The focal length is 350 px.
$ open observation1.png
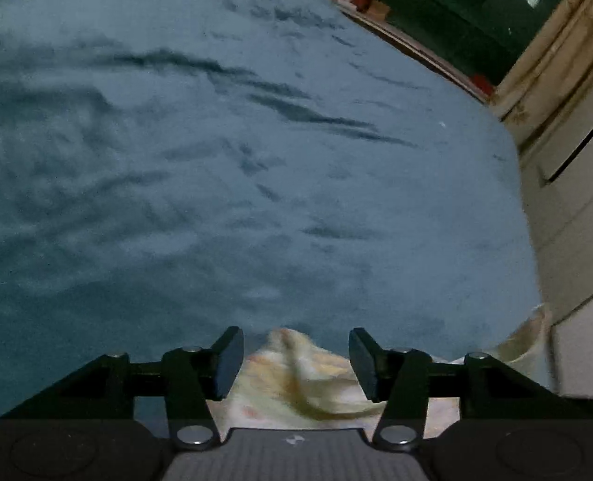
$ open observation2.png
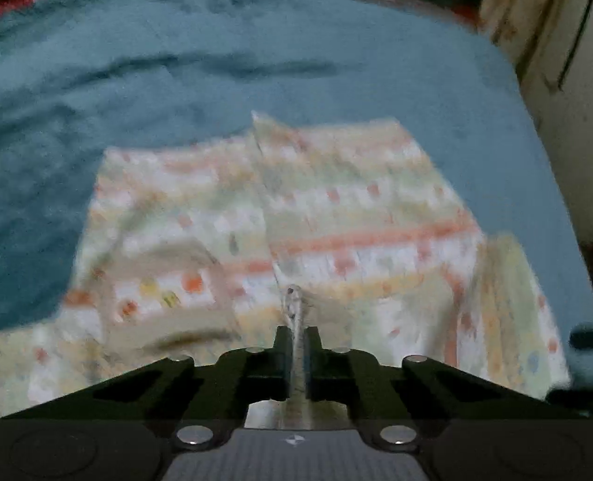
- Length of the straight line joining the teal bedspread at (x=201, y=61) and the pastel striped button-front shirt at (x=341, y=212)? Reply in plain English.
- 0.426 m or so.
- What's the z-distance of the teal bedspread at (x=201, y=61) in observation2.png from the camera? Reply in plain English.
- 0.511 m.
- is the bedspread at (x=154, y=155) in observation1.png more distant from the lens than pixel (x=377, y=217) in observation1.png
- no
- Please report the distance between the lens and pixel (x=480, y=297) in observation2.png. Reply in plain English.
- The depth is 0.205 m.
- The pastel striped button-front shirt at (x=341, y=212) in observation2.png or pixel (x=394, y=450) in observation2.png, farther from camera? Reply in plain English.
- Probably the pastel striped button-front shirt at (x=341, y=212) in observation2.png.
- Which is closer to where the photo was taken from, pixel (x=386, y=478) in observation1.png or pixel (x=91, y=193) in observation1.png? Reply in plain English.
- The closer one is pixel (x=386, y=478) in observation1.png.
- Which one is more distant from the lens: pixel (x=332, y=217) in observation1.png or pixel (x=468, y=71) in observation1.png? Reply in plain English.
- Pixel (x=468, y=71) in observation1.png is farther.
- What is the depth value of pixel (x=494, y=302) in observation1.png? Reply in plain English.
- Estimated at 0.360 m.
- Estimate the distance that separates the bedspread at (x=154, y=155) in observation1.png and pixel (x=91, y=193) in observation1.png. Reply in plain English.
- Roughly 0.079 m in a straight line.
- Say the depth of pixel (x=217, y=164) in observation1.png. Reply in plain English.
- It's about 0.342 m away.
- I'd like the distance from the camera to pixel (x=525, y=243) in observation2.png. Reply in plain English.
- Close to 0.280 m.
